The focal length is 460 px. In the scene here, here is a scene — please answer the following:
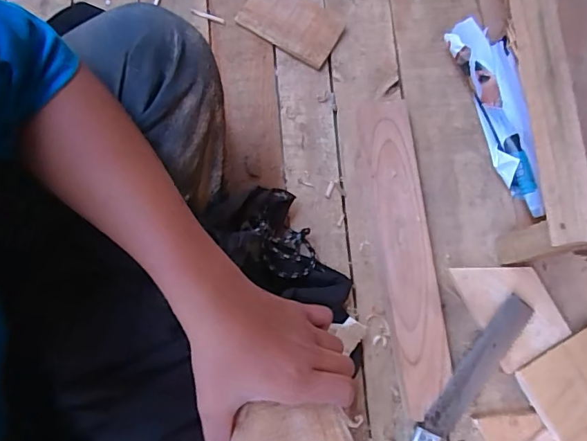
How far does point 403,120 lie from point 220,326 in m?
0.360

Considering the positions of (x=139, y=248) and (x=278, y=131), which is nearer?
(x=139, y=248)

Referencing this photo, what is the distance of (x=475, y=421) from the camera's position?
545 mm

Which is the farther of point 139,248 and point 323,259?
point 323,259

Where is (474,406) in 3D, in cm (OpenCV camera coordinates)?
(21.7, 22.1, 55.8)

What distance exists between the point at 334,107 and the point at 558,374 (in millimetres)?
419

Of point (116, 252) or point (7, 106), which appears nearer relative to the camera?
point (7, 106)

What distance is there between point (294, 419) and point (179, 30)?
32.8cm

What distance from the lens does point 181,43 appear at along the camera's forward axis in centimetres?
39.7

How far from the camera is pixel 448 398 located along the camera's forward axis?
1.740 ft

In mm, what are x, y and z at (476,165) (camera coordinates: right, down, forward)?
(238, -71, 589)

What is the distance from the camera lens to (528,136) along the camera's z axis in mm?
573

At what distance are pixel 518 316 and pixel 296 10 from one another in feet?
1.566

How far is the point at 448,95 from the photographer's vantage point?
604mm

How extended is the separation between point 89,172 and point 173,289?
0.100 meters

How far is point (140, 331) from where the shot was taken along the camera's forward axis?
41.9 centimetres

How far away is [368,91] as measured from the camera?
0.602 m

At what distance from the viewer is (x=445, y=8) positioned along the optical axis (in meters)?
0.613

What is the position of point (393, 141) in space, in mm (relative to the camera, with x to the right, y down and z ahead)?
(124, -98, 568)

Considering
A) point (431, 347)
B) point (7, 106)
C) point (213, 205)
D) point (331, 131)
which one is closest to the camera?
point (7, 106)

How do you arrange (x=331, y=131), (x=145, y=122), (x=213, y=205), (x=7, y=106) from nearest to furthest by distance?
(x=7, y=106)
(x=145, y=122)
(x=213, y=205)
(x=331, y=131)

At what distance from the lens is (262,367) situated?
0.330 metres

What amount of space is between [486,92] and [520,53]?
0.117 m
